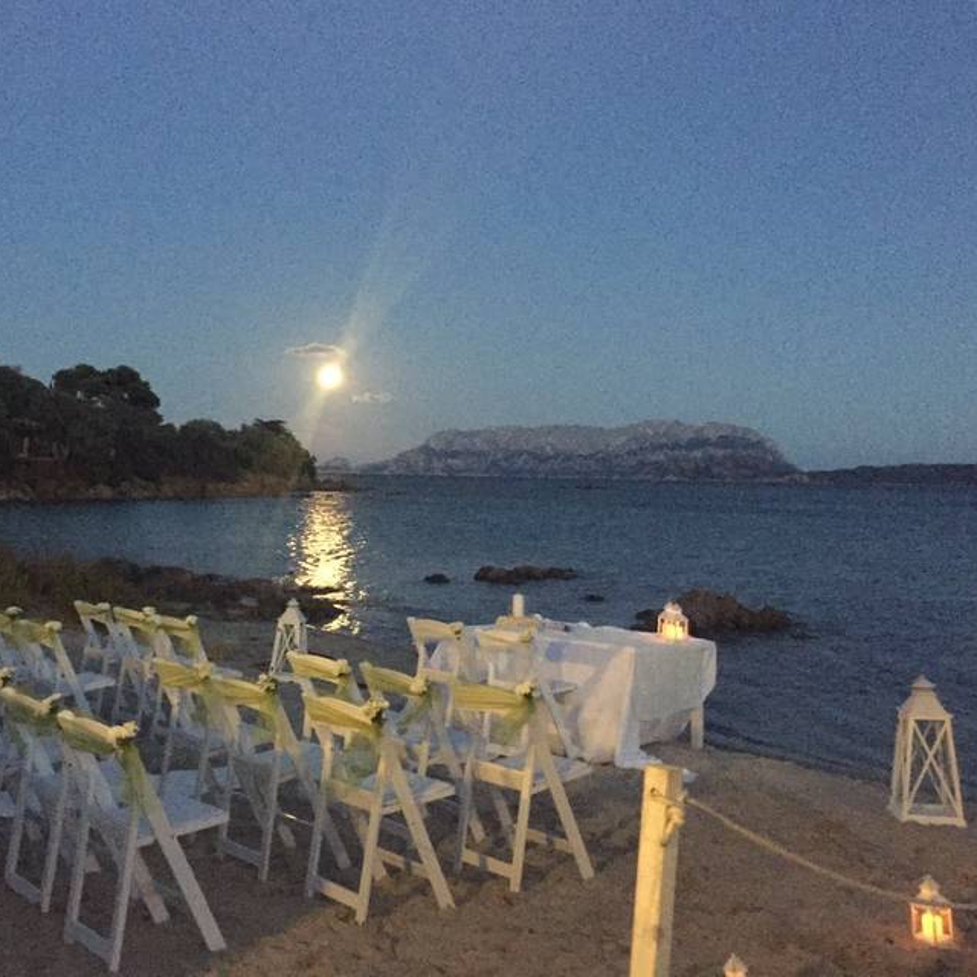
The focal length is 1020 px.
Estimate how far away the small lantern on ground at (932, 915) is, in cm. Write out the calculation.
Edges: (929, 875), (933, 946)
Actual span ≈ 31.1 cm
Span in the image = sqrt((933 - 929)^2 + (946 - 875)^2) = 71 px
Distance from the camera = focal length * actual span / span in the image = 1020 * 31.1 / 71 = 446.8 cm
